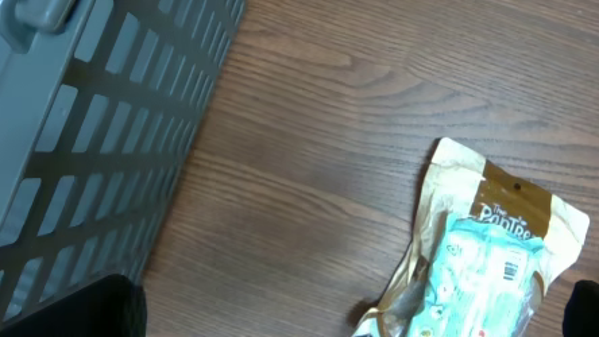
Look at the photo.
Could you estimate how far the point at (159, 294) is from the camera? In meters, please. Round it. 0.41m
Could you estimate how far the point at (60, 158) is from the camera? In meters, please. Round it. 0.19m
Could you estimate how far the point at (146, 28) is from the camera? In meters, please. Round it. 0.22m
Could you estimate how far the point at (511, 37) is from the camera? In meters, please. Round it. 0.38m
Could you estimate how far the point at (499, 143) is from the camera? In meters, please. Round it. 0.38m
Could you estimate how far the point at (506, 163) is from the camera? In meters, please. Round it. 0.38m
